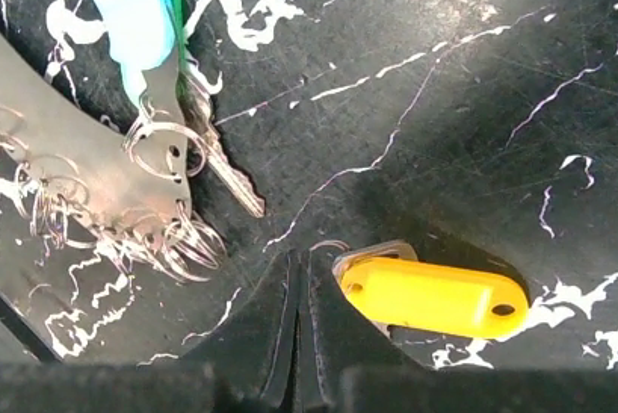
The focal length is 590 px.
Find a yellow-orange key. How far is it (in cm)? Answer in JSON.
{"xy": [398, 292], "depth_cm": 15.4}
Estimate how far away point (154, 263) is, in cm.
22.7
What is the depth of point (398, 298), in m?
0.155
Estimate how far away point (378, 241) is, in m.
0.170
